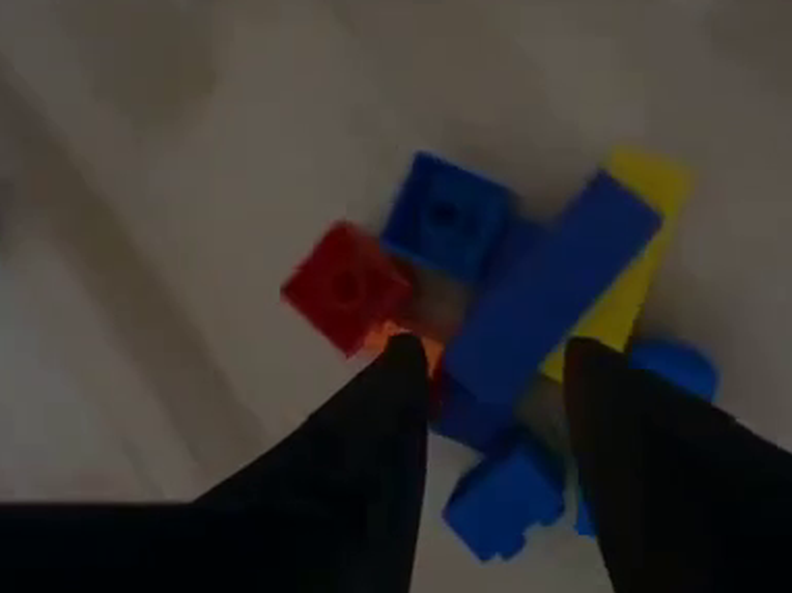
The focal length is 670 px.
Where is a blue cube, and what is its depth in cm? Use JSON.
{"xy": [453, 206], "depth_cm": 21.3}
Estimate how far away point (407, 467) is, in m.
0.08
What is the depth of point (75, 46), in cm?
26.1
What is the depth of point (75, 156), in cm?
26.1
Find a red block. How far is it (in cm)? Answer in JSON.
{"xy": [347, 289], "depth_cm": 21.7}
